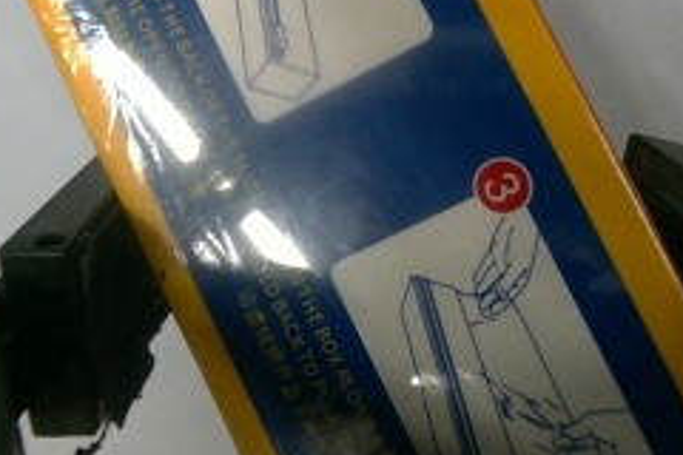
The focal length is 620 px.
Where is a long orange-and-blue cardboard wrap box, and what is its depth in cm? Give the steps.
Pixel: (448, 336)
Endpoints: (148, 248), (553, 46)
Apparent size = sqrt((553 - 148)^2 + (248 - 46)^2) = 453 px
Real size ≈ 5.3 cm
Depth = focal length * real size / apparent size = 620 * 5.3 / 453 = 7.3 cm
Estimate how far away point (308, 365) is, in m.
0.075
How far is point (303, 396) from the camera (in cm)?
7.5
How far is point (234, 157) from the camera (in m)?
0.075
